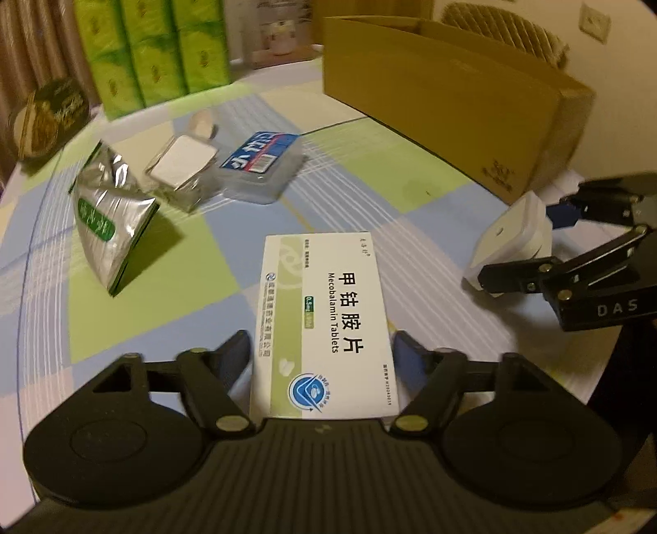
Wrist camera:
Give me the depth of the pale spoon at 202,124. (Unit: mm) Roughly 343 millimeters.
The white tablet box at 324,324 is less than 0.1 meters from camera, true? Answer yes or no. No
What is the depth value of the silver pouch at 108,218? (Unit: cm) Around 20.6 centimeters.
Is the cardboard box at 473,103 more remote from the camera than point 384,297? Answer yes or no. Yes
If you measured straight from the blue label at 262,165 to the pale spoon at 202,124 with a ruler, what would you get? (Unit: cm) Approximately 16.5 centimeters.
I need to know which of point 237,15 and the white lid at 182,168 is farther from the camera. Point 237,15 is further.
